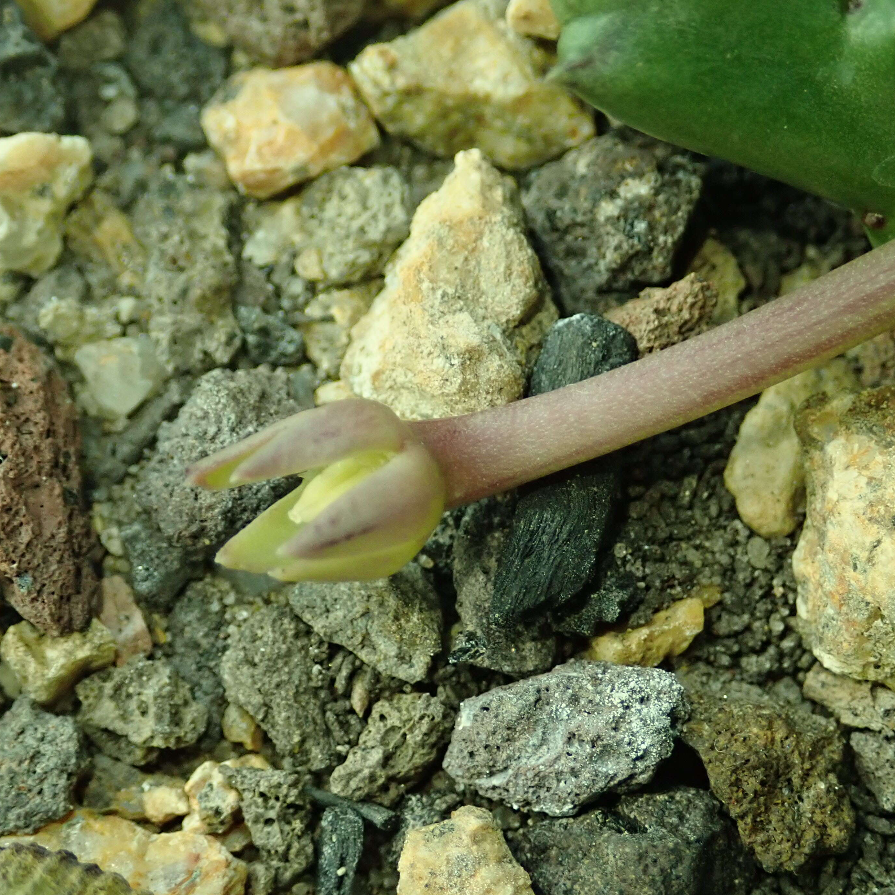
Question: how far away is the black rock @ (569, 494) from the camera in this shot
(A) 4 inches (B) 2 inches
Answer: (B) 2 inches

